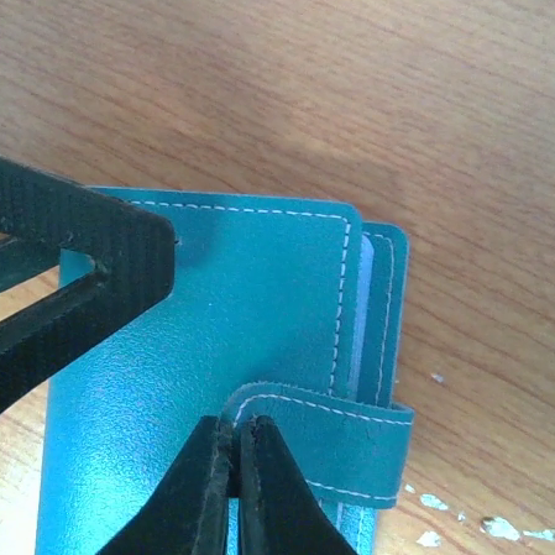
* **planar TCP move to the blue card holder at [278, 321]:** right 0.3 in, up 0.6 in
